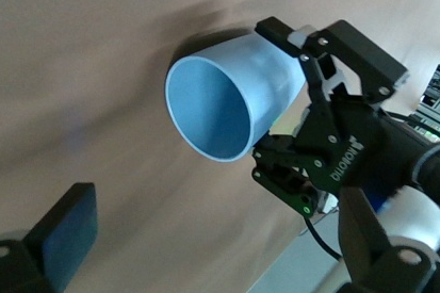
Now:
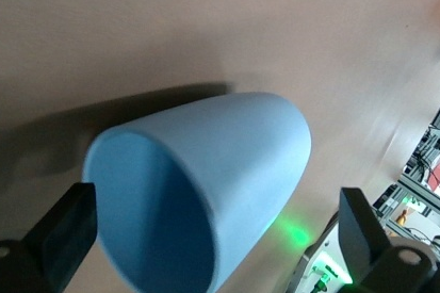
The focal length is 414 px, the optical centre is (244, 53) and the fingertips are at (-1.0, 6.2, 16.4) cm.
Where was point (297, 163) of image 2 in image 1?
[299, 77]
